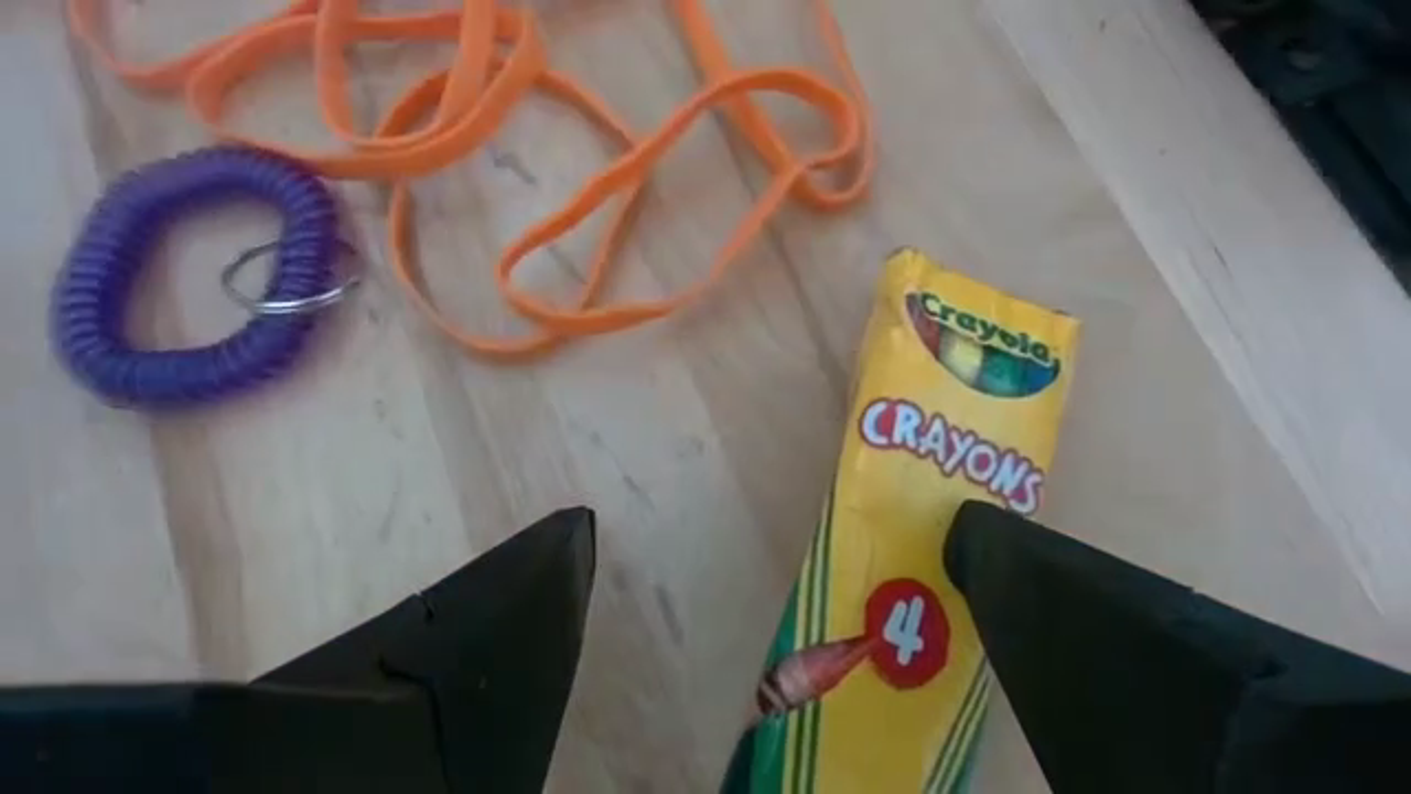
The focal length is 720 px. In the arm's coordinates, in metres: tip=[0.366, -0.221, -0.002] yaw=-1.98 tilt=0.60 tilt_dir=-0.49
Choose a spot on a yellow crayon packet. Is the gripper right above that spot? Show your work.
Yellow crayon packet: pixel (938, 462)
Where the gripper would land: (774, 529)
Error right in the image ≈ 0.022 m
Error up in the image ≈ 0.009 m
Image right, in the arm's axes = (cos(yaw), sin(yaw)) = (cos(-1.98), sin(-1.98)) = (-0.398, -0.917)
Image up, in the arm's axes = (-sin(yaw), cos(yaw)) = (0.917, -0.398)
Move = error right * image right + error up * image up = 0.022 * (-0.398, -0.917) + 0.009 * (0.917, -0.398) = (-0.001, -0.024) m
Target = tip + move = (0.366, -0.221) + (-0.001, -0.024) = (0.365, -0.245) m
Distance to move = sqrt((-0.001)^2 + (-0.024)^2) = 0.024 m
Lined up (within 0.02 m)? 0.024 >= 0.02, so no
